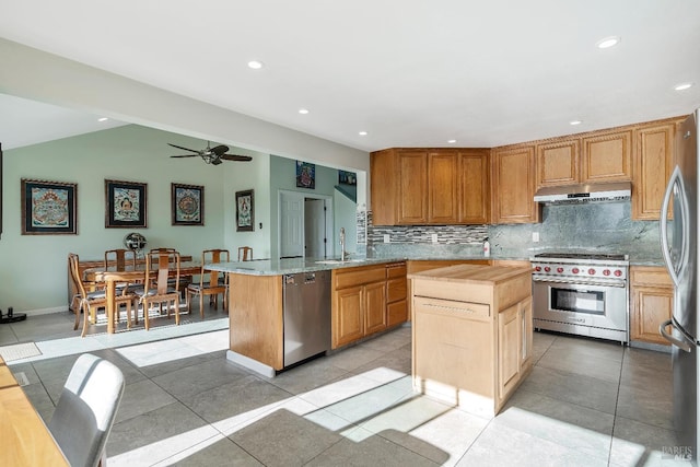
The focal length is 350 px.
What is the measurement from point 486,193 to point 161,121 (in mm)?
3839

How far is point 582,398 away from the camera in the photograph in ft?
8.04

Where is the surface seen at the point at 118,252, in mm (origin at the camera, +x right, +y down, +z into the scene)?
(-3509, 282, 5348)

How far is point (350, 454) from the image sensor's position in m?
1.85

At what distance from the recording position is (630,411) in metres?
2.27

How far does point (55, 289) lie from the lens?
17.6 ft

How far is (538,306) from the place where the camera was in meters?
4.03

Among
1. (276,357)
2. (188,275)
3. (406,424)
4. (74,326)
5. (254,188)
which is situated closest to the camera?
(406,424)

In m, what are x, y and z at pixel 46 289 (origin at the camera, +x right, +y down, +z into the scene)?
(-4.55, 0.84, 5.29)

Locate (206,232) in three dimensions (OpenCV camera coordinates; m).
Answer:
(-2.98, -0.02, 7.30)

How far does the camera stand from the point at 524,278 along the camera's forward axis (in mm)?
2676

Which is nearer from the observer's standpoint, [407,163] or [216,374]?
[216,374]

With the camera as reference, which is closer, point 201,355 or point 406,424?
point 406,424

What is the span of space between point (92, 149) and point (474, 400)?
652cm

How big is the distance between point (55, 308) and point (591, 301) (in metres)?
7.23

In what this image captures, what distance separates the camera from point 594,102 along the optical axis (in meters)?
3.10

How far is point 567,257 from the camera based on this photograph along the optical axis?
3.90 metres

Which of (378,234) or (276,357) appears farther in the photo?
(378,234)

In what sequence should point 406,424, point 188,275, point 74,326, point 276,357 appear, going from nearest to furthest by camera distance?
point 406,424
point 276,357
point 74,326
point 188,275

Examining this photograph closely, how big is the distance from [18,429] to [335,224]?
7.46 metres

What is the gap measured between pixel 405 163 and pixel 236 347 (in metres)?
3.08

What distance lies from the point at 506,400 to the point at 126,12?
10.7 feet

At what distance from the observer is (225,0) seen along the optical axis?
5.76ft
